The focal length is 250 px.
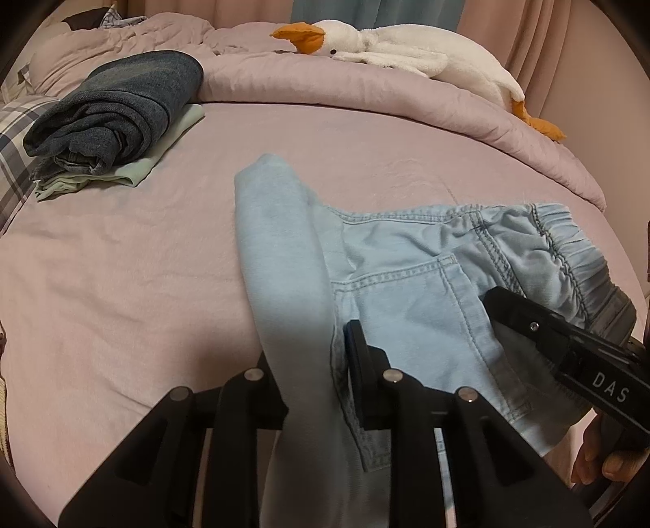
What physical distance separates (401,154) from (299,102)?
0.185 m

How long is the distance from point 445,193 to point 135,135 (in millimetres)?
322

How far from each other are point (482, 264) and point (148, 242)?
23.8 centimetres

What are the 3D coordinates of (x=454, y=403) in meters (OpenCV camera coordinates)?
(0.040, 0.043, 0.060)

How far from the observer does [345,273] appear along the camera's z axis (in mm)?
142

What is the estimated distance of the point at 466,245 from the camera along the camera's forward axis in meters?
0.153

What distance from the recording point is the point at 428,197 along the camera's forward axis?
22.3 cm

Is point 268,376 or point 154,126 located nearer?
point 268,376

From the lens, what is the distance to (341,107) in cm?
34.1

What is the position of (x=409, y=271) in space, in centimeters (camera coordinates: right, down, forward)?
(5.1, 0.4, 14.5)

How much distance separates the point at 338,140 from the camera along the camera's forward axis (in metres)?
0.265

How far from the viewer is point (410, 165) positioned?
256mm

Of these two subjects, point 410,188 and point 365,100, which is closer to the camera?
point 410,188

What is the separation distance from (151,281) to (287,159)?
0.552ft

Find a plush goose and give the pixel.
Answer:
[406,49]

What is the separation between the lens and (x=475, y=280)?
140mm

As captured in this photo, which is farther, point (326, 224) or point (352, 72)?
point (352, 72)

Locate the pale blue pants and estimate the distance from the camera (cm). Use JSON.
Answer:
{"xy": [406, 276], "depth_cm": 14.3}

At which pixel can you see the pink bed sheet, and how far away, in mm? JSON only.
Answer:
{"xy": [122, 264], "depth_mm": 136}

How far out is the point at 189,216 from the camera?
6.71 inches
